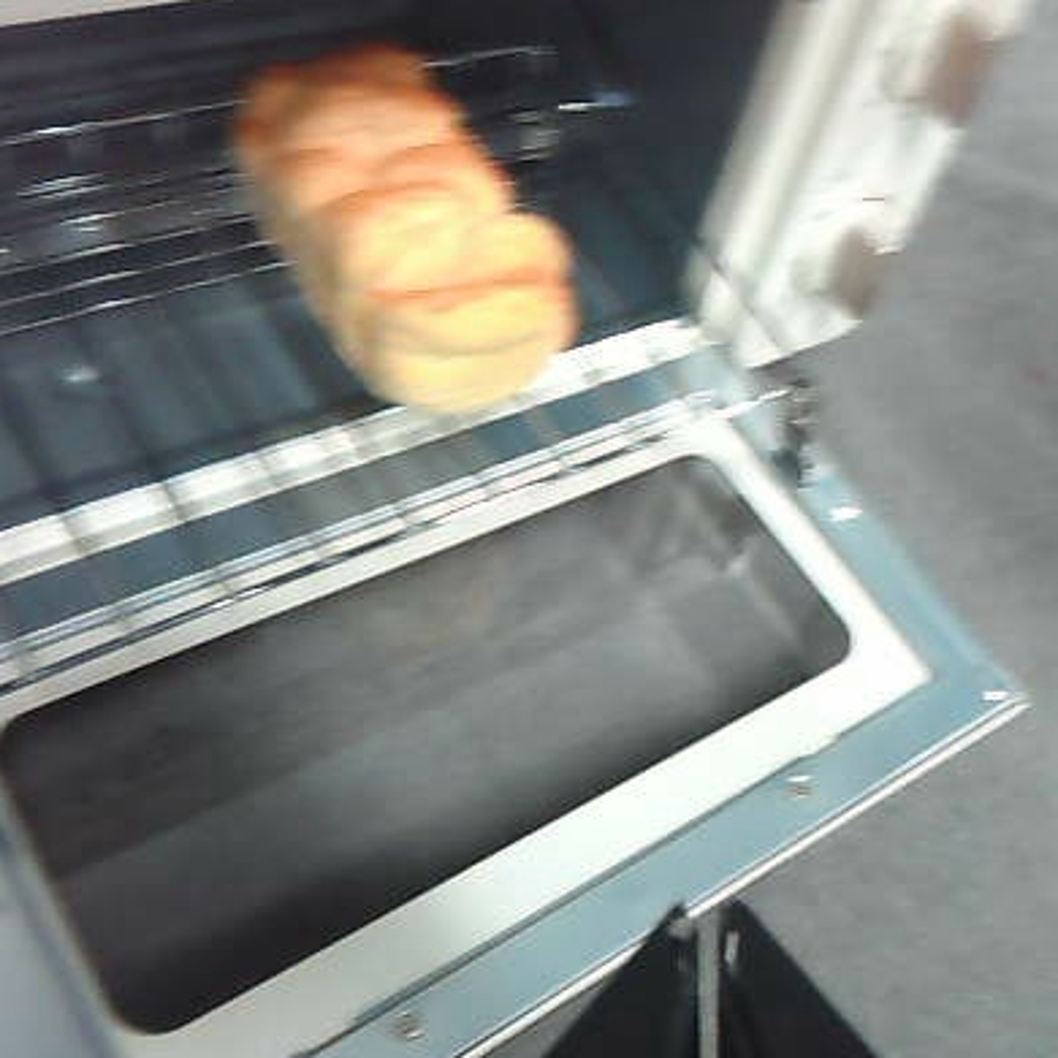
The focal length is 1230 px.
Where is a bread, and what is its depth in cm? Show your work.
Pixel: (438, 291)
Edges: (269, 68), (525, 384)
Apparent size = sqrt((525 - 269)^2 + (384 - 68)^2) = 407 px
True size: about 11.2 cm
Depth = focal length * true size / apparent size = 1230 * 11.2 / 407 = 33.8 cm
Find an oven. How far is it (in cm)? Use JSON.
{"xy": [288, 720], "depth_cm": 35.8}
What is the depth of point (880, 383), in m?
0.503
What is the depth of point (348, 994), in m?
0.283
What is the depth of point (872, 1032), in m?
0.358
